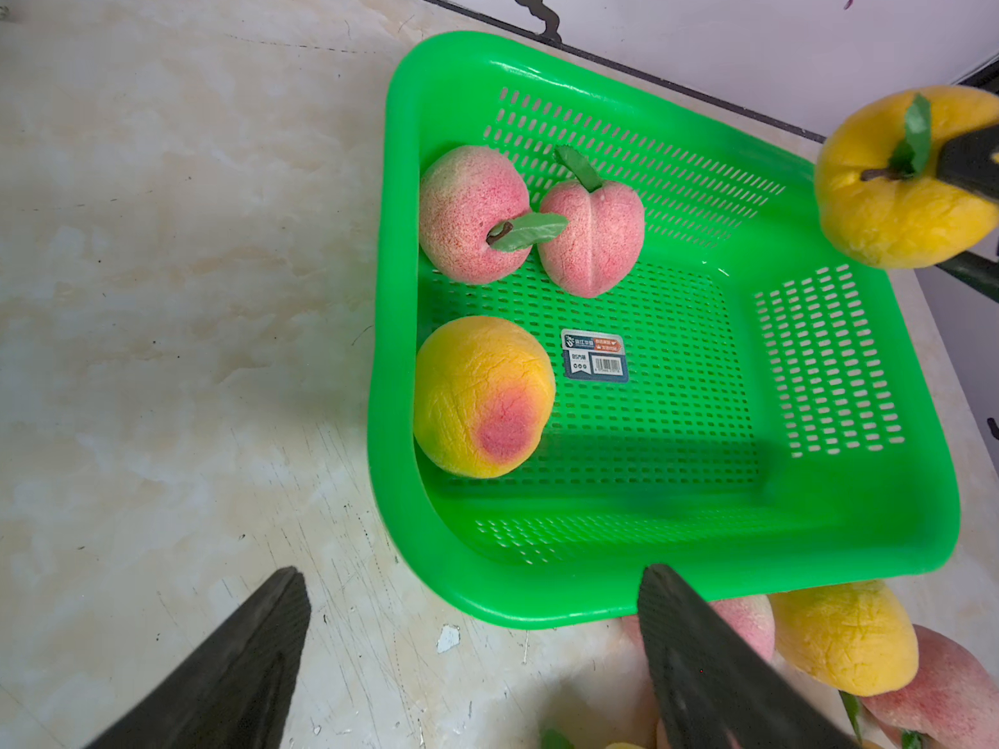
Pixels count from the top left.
**how far do the fingers have to go forward to get to the green basket at (760, 467)
Roughly is fine. Don't use digits.**
twenty centimetres

**how far do the fingers have to go forward to get to the pink peach at (473, 189)
Roughly is fine. Don't use digits.**
seventeen centimetres

**Would you say the green basket at (760, 467) is left or right of the gripper?**
right

